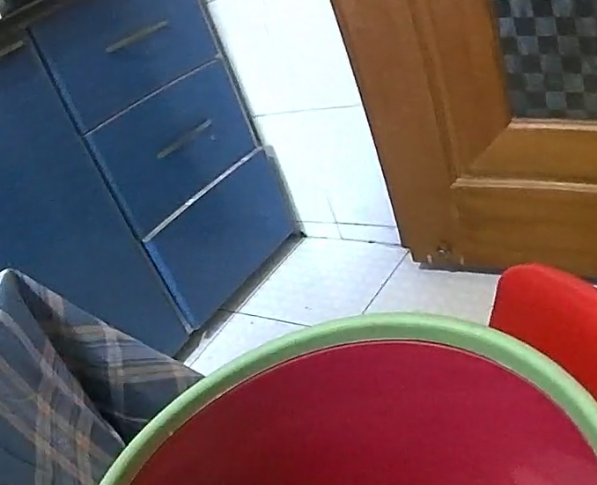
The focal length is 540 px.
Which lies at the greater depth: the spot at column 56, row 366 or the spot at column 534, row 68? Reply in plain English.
The more distant is the spot at column 534, row 68.
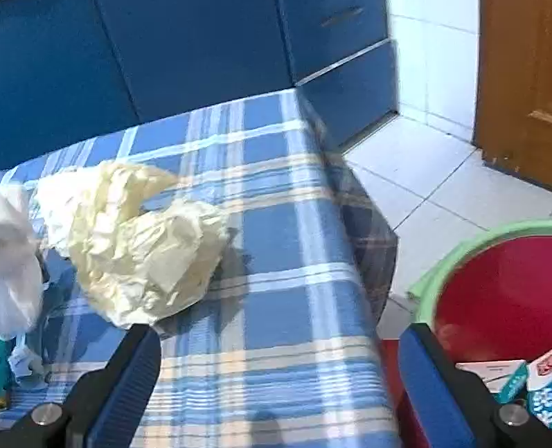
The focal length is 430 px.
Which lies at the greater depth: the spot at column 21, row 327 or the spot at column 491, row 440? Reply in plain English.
The more distant is the spot at column 21, row 327.
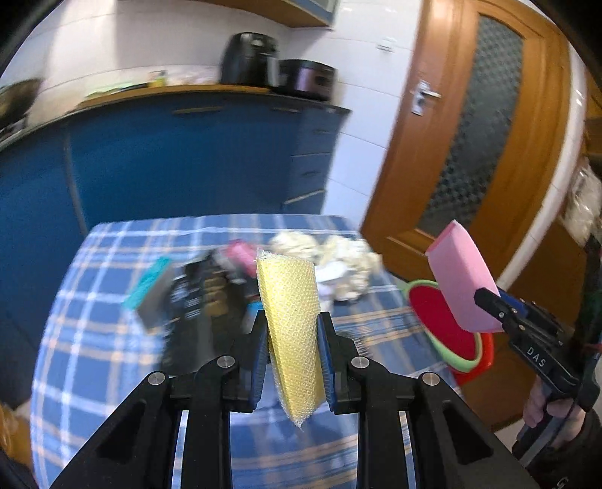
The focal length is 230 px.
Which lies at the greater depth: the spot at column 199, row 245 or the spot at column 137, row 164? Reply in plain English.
The more distant is the spot at column 137, row 164.
